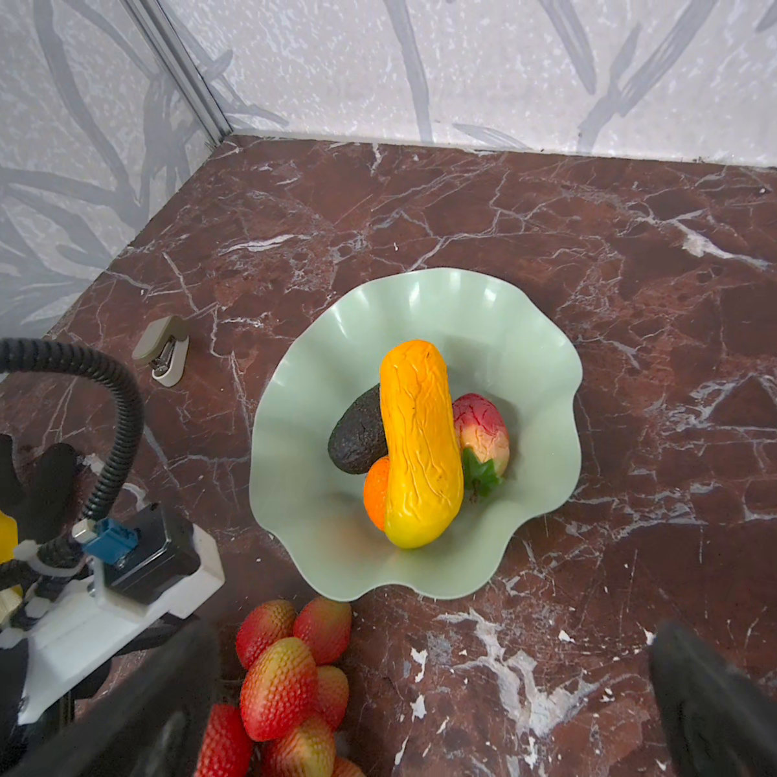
Question: How much is the width of the pale green fruit bowl at 512,360, in mm? A rough figure will do.
Answer: 214

Question: The red fruit at 279,686 and the dark avocado at 357,441: which of them is farther from the lens?
Answer: dark avocado

